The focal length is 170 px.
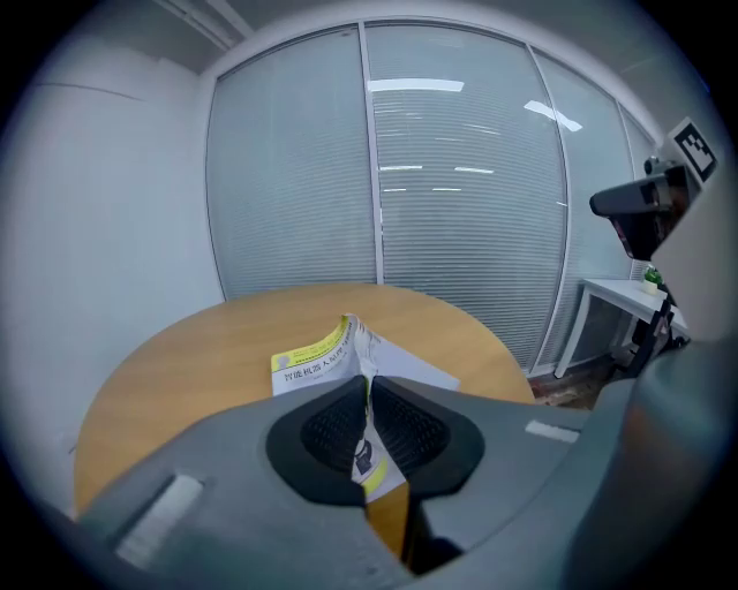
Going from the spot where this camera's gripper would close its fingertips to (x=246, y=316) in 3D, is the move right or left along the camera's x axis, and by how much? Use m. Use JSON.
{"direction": "left", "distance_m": 0.411}

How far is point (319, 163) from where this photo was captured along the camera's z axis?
719 millimetres

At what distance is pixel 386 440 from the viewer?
87 millimetres

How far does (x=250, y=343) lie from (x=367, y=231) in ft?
2.194

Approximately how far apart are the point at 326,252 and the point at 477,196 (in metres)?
0.794

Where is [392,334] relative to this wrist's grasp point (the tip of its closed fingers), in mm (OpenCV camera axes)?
(42, 39, 255)

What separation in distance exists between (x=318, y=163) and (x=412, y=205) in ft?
1.648

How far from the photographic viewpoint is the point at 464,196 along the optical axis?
2.290ft

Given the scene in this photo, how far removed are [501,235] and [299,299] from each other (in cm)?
98.1

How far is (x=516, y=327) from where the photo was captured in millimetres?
864

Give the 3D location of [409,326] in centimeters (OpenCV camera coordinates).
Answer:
(9.4, 8.1, 39.4)

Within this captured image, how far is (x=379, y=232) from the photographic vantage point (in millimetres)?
788

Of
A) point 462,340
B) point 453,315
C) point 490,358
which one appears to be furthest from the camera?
point 453,315

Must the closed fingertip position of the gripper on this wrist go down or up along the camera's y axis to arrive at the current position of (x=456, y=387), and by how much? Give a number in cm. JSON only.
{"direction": "down", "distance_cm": 8.6}

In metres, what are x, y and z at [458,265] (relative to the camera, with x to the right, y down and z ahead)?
(0.442, -0.131, 0.804)

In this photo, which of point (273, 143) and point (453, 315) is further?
point (273, 143)

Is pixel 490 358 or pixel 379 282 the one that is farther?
pixel 379 282

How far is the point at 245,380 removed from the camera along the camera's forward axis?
0.784 ft

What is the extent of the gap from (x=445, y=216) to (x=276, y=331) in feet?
2.687

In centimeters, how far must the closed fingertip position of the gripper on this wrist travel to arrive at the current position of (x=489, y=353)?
28.5

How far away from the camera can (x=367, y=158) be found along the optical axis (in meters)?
0.693

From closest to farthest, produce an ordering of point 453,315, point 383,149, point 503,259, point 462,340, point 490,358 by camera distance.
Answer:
point 490,358, point 462,340, point 453,315, point 383,149, point 503,259

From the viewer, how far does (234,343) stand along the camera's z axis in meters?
0.345

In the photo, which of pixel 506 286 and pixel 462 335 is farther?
pixel 506 286

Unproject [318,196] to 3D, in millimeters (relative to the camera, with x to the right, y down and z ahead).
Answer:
(-247, -470, 773)

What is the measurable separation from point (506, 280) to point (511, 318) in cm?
24.7

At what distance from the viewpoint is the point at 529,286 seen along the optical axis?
2.561 ft
